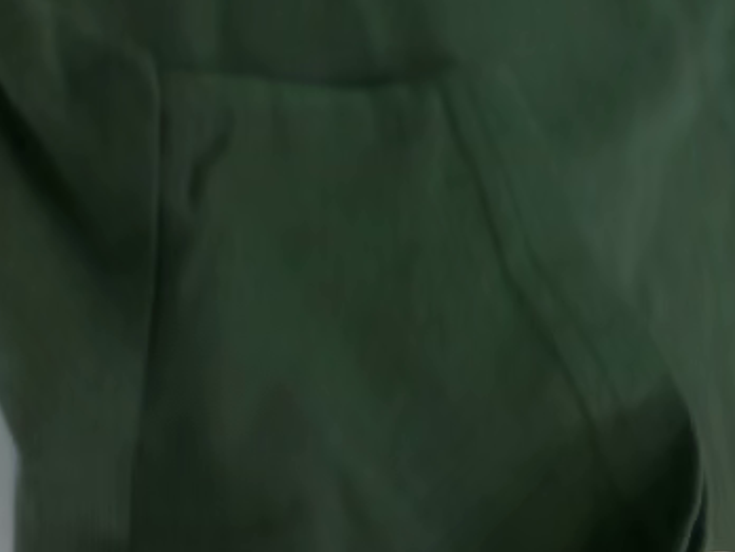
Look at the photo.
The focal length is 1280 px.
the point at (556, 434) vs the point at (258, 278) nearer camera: the point at (258, 278)
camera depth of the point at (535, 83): 10.5 inches
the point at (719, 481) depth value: 10.6 inches
